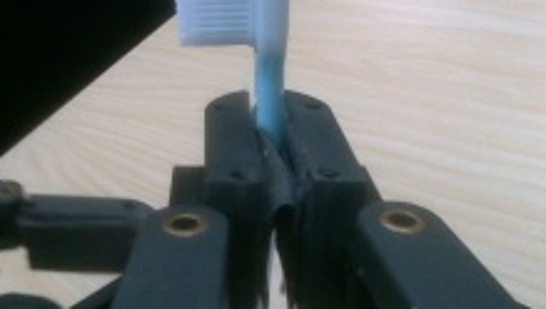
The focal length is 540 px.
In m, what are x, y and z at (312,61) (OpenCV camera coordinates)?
(0.028, -0.069, 0.398)

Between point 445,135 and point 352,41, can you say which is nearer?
point 445,135

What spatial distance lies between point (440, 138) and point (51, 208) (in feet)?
0.729

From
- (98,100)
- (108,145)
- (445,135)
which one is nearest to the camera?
(445,135)

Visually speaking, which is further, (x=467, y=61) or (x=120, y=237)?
(x=467, y=61)

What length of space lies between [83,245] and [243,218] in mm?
84

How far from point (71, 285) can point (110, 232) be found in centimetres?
18.5

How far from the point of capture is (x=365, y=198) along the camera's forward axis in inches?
3.11

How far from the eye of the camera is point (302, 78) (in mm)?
386

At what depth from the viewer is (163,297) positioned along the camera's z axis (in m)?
0.059

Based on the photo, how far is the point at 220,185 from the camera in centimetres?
7.7

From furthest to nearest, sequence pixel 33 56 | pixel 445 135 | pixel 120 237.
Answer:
1. pixel 33 56
2. pixel 445 135
3. pixel 120 237

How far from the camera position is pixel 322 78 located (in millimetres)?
379

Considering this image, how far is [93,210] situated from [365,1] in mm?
348

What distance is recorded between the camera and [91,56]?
111.0 centimetres

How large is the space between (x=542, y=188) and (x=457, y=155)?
0.141 ft

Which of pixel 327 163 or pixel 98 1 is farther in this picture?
pixel 98 1

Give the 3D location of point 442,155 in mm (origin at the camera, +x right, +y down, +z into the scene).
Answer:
(88, 0, 297)

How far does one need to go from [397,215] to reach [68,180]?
1.127ft

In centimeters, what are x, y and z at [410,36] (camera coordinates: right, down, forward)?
(9.5, -8.3, 38.5)

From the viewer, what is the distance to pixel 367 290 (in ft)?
0.247

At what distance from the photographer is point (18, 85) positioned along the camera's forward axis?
0.965 m

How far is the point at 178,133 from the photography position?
0.382 m
